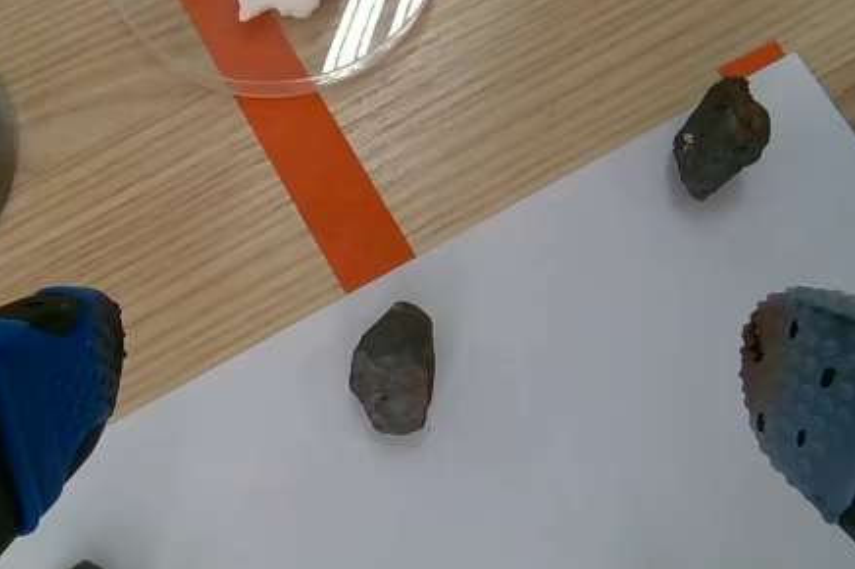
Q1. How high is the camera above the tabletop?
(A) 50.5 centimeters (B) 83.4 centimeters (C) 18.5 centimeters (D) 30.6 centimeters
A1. (C) 18.5 centimeters

